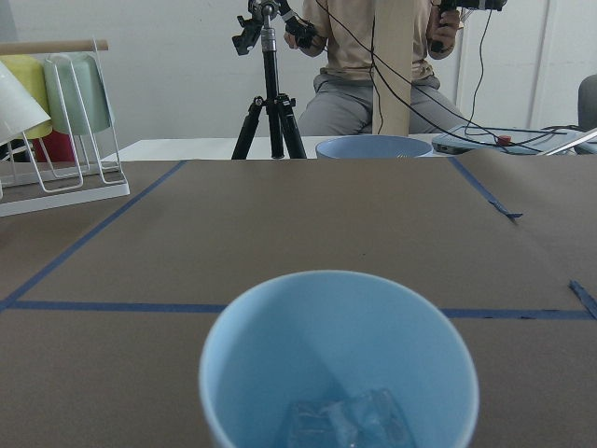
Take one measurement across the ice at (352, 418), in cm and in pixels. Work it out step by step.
Actual size ≈ 5.2 cm
Edges: (286, 418), (404, 418)
Size in pixels = 404 - 286 = 118 px
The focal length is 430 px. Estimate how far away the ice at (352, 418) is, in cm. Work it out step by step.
Depth = focal length × actual size / size in pixels = 430 × 5.2 / 118 = 18.9 cm
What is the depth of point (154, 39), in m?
2.323
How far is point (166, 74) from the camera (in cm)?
239.2
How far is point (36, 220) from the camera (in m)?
0.460
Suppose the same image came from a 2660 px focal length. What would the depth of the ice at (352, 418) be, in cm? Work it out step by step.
Depth = focal length × actual size / size in pixels = 2660 × 5.2 / 118 = 117.2 cm
